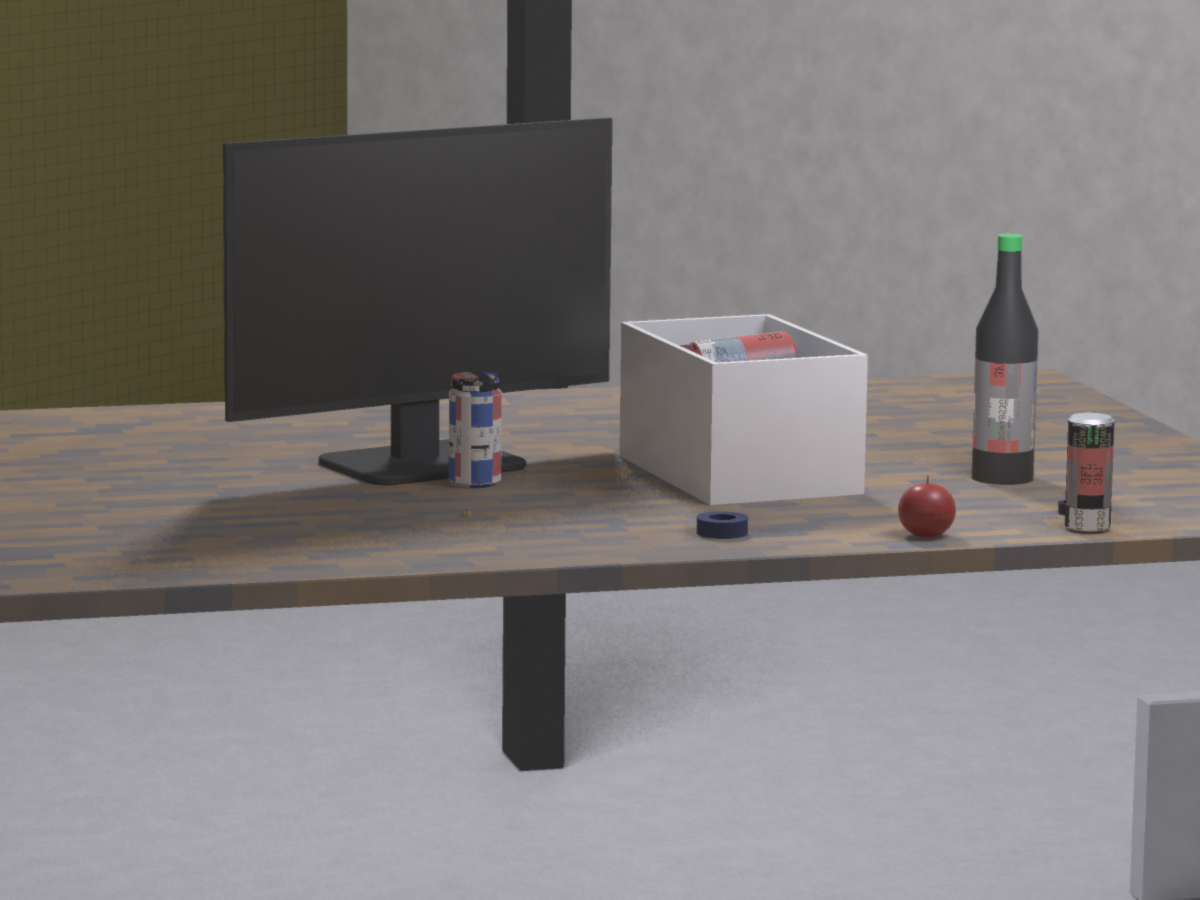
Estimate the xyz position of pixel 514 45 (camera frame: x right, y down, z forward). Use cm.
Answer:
(-13.7, -64.8, 661.5)

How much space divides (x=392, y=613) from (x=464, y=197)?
285.5cm

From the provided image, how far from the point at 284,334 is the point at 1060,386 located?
48.61 inches

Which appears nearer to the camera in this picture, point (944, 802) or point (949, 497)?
point (949, 497)

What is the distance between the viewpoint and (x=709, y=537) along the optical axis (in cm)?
472.5

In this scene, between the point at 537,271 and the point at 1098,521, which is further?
the point at 537,271

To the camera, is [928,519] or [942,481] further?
[942,481]

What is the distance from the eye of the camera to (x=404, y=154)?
500.4cm

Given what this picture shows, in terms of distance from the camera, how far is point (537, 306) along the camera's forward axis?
5.14 m

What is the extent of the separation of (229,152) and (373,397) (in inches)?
14.51

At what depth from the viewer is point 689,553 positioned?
4647mm

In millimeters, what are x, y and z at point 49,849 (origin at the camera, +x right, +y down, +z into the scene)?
(-845, 613, 6340)

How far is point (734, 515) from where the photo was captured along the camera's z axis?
4755mm

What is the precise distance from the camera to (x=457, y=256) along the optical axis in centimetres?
506.9

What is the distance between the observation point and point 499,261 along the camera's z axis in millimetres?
5103

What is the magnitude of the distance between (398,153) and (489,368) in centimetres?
30.6

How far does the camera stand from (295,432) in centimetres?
529.3
